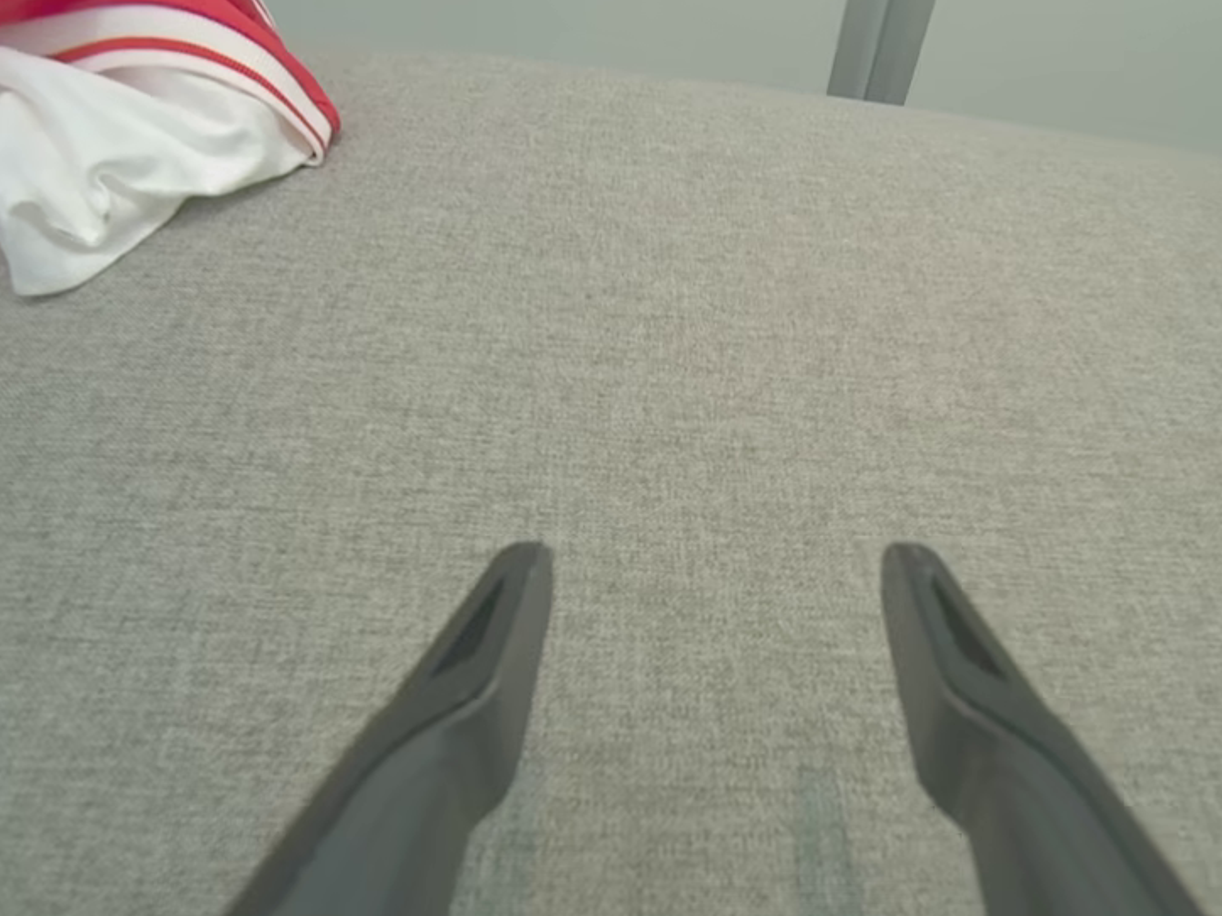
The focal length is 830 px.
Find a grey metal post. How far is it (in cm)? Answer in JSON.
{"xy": [889, 17], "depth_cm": 63.1}
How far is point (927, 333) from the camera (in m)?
0.217
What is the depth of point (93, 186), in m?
0.192
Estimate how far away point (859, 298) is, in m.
0.224
